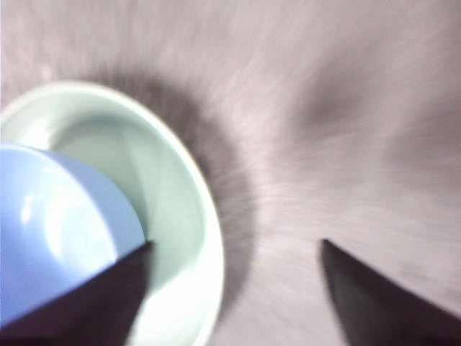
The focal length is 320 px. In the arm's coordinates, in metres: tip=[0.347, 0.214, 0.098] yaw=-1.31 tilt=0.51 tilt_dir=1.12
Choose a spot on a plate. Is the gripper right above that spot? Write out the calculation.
Plate: pixel (88, 122)
Going straight down, the gripper lands at: (281, 220)
Gap right in the picture: about -0.131 m
Gap up in the picture: about 0.057 m
Picture right, in the arm's axes = (cos(yaw), sin(yaw)) = (cos(-1.31), sin(-1.31)) = (0.258, -0.966)
Picture up, in the arm's axes = (-sin(yaw), cos(yaw)) = (0.966, 0.258)
Move = gap right * picture right + gap up * picture up = -0.131 * (0.258, -0.966) + 0.057 * (0.966, 0.258) = (0.021, 0.141) m
Goal = tip + move = (0.347, 0.214) + (0.021, 0.141) = (0.368, 0.355) m
Length of the move = sqrt(0.021^2 + 0.141^2) = 0.143 m
Lined up (within 0.02 m)? 0.143 >= 0.02, so no
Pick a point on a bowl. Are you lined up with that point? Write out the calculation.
Bowl: pixel (70, 223)
Going straight down, the gripper lands at: (281, 220)
Gap right in the picture: about -0.141 m
Gap up in the picture: about -0.011 m
Picture right, in the arm's axes = (cos(yaw), sin(yaw)) = (cos(-1.31), sin(-1.31)) = (0.258, -0.966)
Picture up, in the arm's axes = (-sin(yaw), cos(yaw)) = (0.966, 0.258)
Move = gap right * picture right + gap up * picture up = -0.141 * (0.258, -0.966) + (-0.011) * (0.966, 0.258) = (-0.047, 0.133) m
Goal = tip + move = (0.347, 0.214) + (-0.047, 0.133) = (0.300, 0.347) m
Length of the move = sqrt((-0.047)^2 + 0.133^2) = 0.141 m
Lined up (within 0.02 m)? 0.141 >= 0.02, so no
